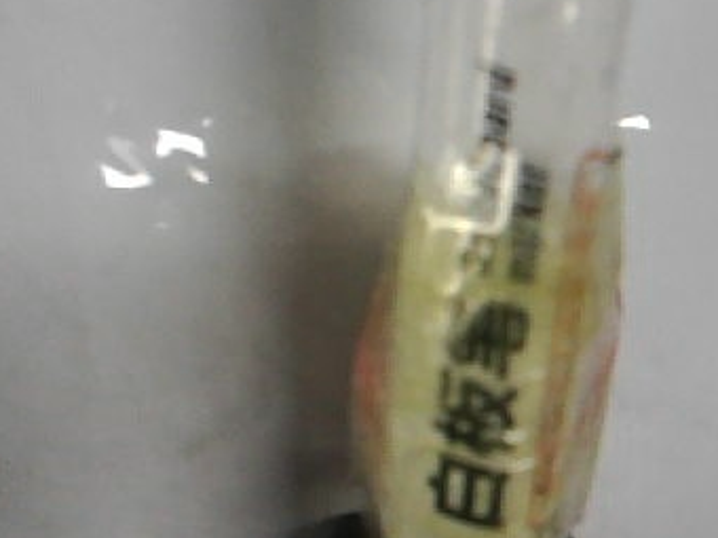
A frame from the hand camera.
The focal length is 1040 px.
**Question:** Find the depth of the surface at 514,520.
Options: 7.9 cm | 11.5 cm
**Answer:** 7.9 cm

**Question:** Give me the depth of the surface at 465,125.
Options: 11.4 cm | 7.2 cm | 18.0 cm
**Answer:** 7.2 cm

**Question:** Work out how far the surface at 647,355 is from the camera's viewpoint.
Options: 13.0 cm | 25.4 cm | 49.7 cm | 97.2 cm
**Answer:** 13.0 cm

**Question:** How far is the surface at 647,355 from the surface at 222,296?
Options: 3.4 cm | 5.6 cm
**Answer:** 5.6 cm

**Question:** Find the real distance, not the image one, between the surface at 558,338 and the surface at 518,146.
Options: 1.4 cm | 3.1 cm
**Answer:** 1.4 cm

